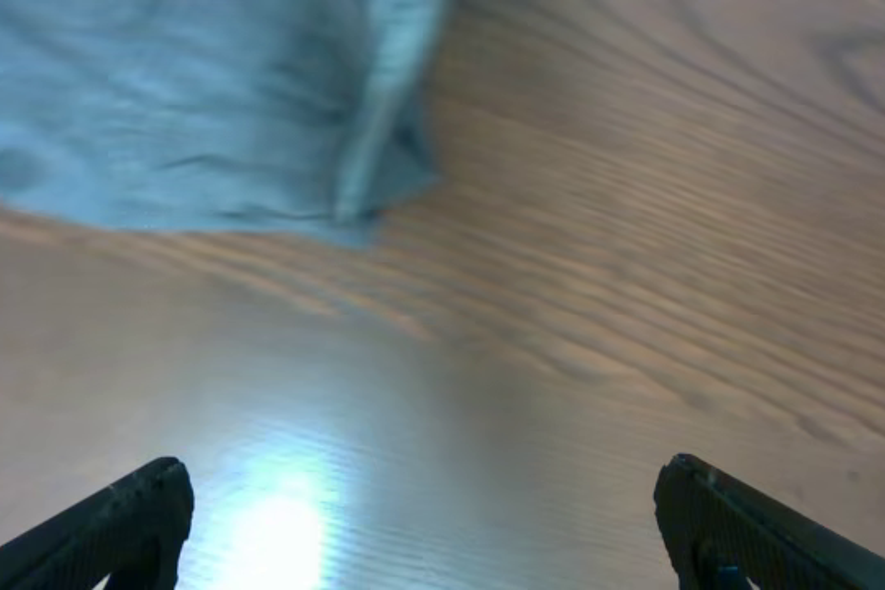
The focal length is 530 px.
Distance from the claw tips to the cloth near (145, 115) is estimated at 23cm.
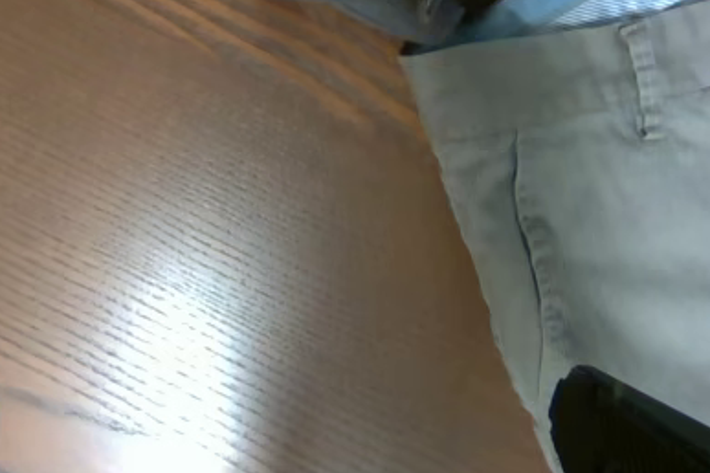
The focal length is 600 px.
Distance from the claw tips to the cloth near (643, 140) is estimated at 25cm.
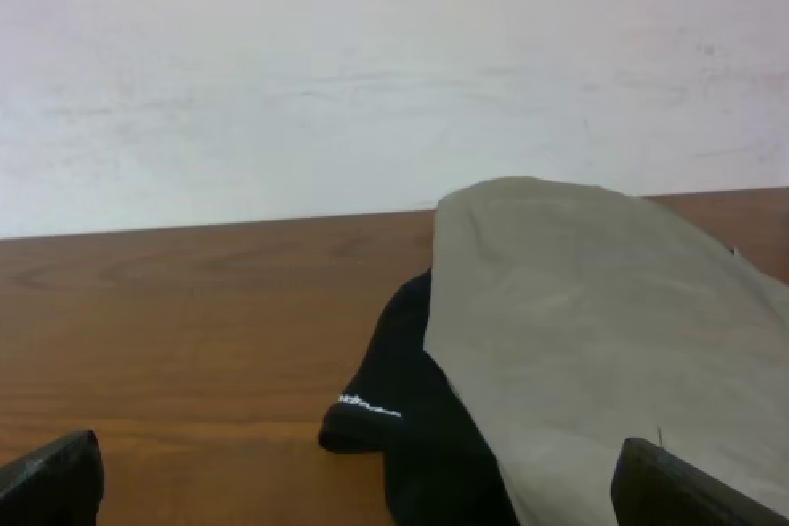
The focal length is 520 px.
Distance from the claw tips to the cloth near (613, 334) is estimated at 32cm.
